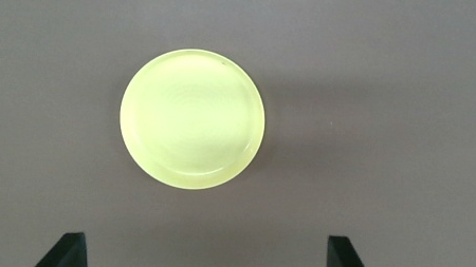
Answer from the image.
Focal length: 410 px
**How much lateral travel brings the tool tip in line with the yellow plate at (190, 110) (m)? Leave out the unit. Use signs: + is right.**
-0.047

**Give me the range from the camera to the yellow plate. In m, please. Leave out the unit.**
0.539

